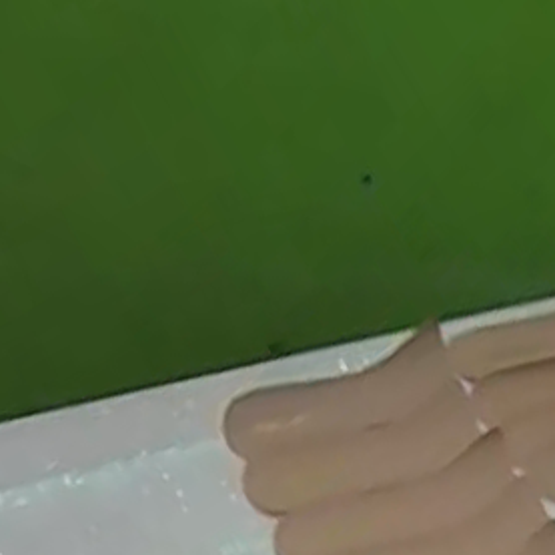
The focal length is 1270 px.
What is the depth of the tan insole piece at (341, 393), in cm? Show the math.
Endpoints: (224, 439), (448, 353)
Actual size ≈ 14.9 cm
Size in pixels = √((448 − 224)² + (439 − 353)²) = 240 px
Depth = focal length × actual size / size in pixels = 1270 × 14.9 / 240 = 78.8 cm
